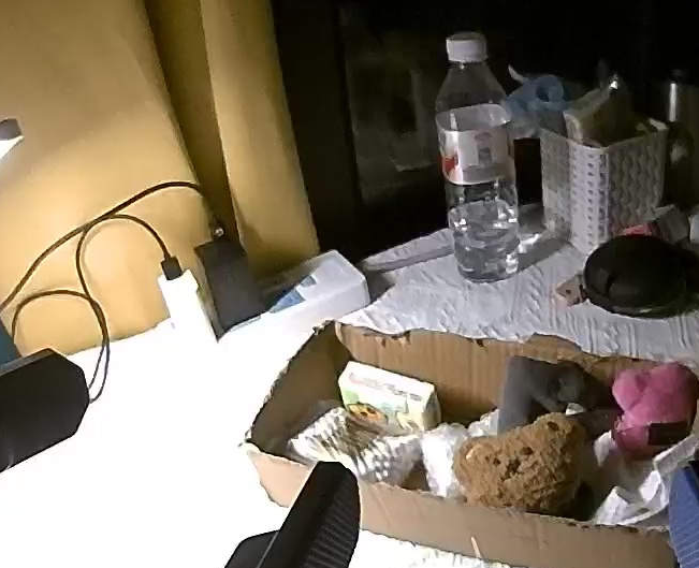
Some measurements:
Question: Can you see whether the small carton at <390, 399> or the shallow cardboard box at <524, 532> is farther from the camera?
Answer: The small carton is deeper.

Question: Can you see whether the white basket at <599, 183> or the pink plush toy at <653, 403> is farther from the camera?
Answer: The white basket is deeper.

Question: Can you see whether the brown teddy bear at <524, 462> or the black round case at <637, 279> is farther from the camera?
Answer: The black round case is deeper.

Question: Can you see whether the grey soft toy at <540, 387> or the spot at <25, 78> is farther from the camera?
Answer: The spot at <25, 78> is deeper.

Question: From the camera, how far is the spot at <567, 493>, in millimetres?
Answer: Roughly 319 millimetres.

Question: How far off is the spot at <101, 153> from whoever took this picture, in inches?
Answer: The depth is 19.5 inches.

